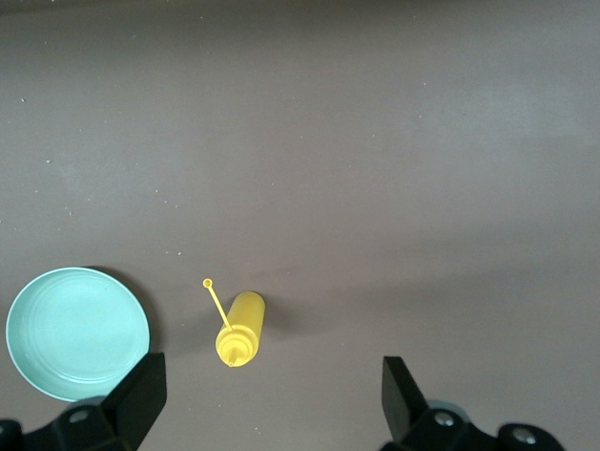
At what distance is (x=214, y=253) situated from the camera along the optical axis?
0.54 meters

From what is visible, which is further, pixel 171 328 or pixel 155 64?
pixel 171 328

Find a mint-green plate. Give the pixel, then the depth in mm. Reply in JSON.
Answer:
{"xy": [76, 333], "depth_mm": 541}

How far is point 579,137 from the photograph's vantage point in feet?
1.77

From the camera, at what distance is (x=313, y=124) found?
20.68 inches

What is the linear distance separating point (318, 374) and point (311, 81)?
16.97 inches

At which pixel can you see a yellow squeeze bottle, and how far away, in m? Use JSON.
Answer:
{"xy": [239, 330], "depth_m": 0.414}

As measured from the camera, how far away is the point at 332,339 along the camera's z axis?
55.6 centimetres

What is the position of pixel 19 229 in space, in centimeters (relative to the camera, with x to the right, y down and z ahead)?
(-40.4, 0.6, 52.8)

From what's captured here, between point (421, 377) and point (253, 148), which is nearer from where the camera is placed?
point (253, 148)

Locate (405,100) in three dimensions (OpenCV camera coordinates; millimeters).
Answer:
(151, -178, 526)

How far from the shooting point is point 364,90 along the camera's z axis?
1.715 ft

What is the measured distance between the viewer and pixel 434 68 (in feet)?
1.72

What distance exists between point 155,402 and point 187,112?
0.45 metres

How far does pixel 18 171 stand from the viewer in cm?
52.0

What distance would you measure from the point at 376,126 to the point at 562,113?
0.28 meters

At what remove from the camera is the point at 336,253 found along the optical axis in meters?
0.54

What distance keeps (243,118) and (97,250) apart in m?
0.29
